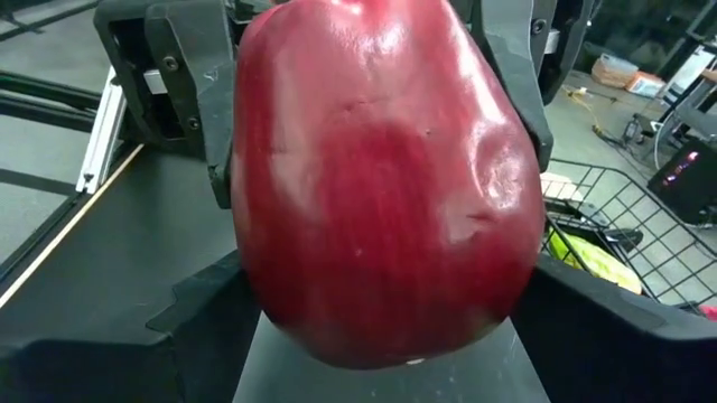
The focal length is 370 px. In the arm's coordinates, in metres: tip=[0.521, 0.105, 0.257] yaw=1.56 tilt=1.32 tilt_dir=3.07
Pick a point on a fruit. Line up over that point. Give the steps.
Fruit: pixel (381, 191)
Spot straight below the gripper: (392, 260)
Offset right in the picture ~ -0.015 m
Offset up in the picture ~ -0.022 m (measured parallel to the ground, though from here the point appears above the landing spot)
Picture right, in the arm's axes = (cos(yaw), sin(yaw)) = (cos(1.56), sin(1.56)) = (0.011, 1.000)
Picture up, in the arm's axes = (-sin(yaw), cos(yaw)) = (-1.000, 0.011)
Move = offset right * picture right + offset up * picture up = -0.015 * (0.011, 1.000) + (-0.022) * (-1.000, 0.011) = (0.022, -0.015) m
New position = tip + move = (0.521, 0.105) + (0.022, -0.015) = (0.543, 0.090) m
Length of the move = sqrt(0.022**2 + (-0.015)**2) = 0.027 m
Already lined up (within 0.02 m)? 0.027 >= 0.02, so no
